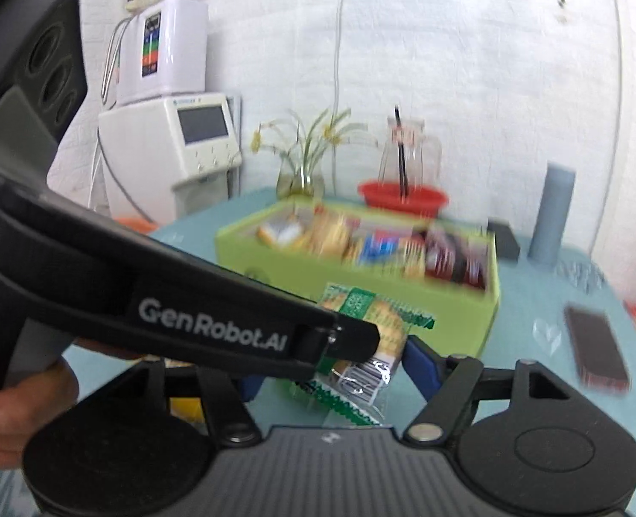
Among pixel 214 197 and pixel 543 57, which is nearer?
pixel 543 57

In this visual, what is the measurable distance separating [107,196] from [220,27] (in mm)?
656

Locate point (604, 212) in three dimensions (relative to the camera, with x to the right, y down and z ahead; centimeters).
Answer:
(64.0, -10.8, 48.8)

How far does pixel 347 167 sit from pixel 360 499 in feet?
2.528

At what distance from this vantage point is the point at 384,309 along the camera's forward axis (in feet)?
0.459

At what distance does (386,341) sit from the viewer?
128 mm

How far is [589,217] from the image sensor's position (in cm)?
51.7

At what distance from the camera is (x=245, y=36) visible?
0.720 m

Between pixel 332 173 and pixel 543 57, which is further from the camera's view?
pixel 332 173

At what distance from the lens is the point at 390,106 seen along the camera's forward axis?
649mm

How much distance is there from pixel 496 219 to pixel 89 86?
51.16 inches

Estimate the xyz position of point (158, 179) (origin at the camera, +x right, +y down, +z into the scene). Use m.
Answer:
(-0.420, -0.205, 0.739)

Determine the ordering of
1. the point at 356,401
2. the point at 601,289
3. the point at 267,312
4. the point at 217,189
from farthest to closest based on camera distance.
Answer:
the point at 217,189
the point at 601,289
the point at 356,401
the point at 267,312

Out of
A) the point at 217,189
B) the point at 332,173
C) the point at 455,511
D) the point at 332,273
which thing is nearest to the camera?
the point at 455,511

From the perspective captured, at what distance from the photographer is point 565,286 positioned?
40.8cm

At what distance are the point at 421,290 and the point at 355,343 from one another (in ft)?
0.470

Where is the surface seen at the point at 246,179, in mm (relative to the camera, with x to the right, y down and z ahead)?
(-213, -234, 904)

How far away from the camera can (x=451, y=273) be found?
11.06 inches

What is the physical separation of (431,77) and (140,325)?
0.723 m

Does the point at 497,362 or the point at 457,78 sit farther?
the point at 457,78

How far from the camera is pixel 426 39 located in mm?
545

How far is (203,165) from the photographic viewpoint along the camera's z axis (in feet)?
2.422

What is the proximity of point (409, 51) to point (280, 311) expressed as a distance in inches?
28.46
